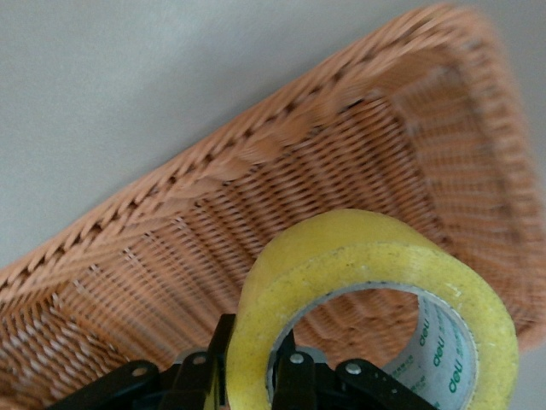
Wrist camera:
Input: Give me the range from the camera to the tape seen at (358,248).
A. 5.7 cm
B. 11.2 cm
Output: B.
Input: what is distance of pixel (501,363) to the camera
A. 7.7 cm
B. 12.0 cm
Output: B.
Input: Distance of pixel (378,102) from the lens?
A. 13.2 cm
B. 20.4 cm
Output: B.
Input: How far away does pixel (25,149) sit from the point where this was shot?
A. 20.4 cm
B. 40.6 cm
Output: A.
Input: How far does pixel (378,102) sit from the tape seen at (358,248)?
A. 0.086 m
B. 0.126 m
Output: B.
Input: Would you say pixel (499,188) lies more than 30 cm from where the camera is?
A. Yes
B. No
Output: B.
